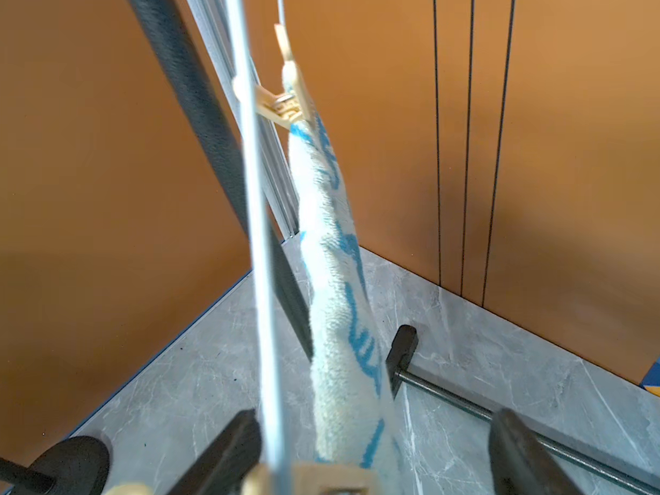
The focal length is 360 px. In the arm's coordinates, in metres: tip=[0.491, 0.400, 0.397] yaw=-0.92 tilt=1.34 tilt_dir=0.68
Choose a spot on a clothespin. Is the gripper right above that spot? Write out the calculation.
Clothespin: pixel (315, 494)
Where the gripper would land: below the picture
Error right in the picture ≈ -0.014 m
Error up in the picture ≈ -0.013 m, after correcting for the viewing angle (in raw pixels, the point is above the landing spot)
Picture right, in the arm's axes = (cos(yaw), sin(yaw)) = (cos(-0.92), sin(-0.92)) = (0.606, -0.796)
Picture up, in the arm's axes = (-sin(yaw), cos(yaw)) = (0.796, 0.606)
Move = error right × picture right + error up × picture up = -0.014 × (0.606, -0.796) + (-0.013) × (0.796, 0.606) = (-0.019, 0.003) m
New position = tip + move = (0.491, 0.400) + (-0.019, 0.003) = (0.472, 0.403) m
Distance to move = √((-0.019)² + 0.003²) = 0.019 m
Lined up (within 0.02 m)? 0.019 < 0.02, so yes
